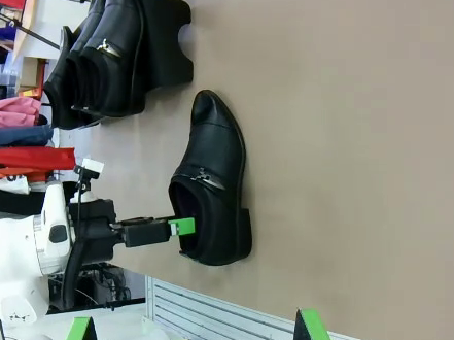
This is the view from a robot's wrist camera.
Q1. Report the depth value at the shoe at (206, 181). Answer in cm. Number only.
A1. 52.0

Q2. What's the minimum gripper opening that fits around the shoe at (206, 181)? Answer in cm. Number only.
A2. 10.4

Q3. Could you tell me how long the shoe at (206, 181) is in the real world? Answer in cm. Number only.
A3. 26.4

